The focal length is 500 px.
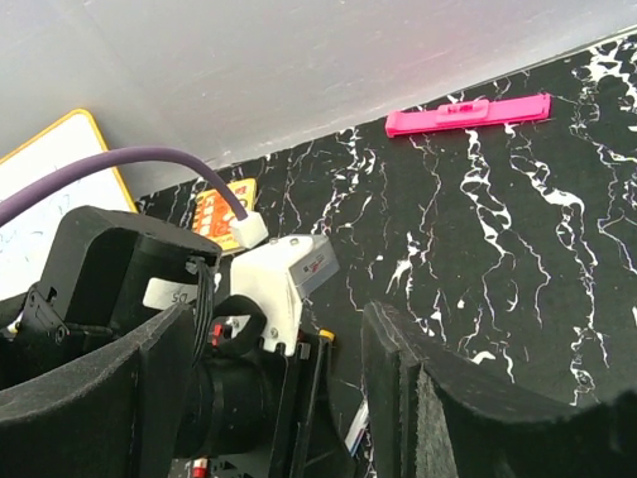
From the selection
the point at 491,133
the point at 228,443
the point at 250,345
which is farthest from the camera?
the point at 491,133

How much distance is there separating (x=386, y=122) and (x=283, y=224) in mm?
155

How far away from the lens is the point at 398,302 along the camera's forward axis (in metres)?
0.42

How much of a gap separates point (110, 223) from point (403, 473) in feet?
0.51

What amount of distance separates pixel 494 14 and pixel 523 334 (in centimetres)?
32.3

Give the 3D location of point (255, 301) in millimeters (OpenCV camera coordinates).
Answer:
(-36, 36, 285)

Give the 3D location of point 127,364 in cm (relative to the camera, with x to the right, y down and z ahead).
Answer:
(-3.6, 2.4, 9.1)

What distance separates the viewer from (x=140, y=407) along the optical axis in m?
0.09

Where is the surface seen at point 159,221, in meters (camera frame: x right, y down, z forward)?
(-0.072, -0.008, 0.225)

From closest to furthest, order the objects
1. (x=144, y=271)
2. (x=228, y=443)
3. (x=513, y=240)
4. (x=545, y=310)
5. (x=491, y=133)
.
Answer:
(x=144, y=271)
(x=228, y=443)
(x=545, y=310)
(x=513, y=240)
(x=491, y=133)

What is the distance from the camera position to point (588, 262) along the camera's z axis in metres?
0.37

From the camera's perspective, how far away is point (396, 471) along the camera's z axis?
0.10m

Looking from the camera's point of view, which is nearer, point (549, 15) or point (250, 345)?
point (250, 345)

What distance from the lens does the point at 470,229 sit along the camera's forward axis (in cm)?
43.1

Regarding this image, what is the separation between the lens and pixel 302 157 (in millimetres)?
593

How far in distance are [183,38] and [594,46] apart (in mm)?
420

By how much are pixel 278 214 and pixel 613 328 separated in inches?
13.26

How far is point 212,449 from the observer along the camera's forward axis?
0.826 feet

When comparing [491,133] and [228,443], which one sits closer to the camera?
[228,443]

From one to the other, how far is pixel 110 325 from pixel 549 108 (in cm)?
42.7

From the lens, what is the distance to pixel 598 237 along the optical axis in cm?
37.8

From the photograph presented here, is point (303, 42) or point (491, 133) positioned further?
point (303, 42)

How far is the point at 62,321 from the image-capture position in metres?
0.20
